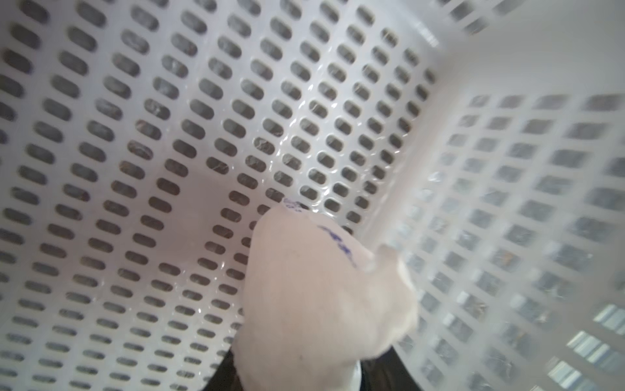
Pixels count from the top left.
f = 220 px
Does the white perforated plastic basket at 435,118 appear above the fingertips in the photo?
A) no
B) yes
B) yes
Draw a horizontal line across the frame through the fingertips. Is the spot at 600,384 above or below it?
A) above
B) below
B) below
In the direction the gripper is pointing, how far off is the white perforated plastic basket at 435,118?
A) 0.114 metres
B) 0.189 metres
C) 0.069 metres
C) 0.069 metres
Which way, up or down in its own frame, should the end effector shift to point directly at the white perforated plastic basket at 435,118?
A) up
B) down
A) up
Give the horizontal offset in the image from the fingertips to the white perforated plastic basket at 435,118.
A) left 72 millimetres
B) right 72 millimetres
B) right 72 millimetres
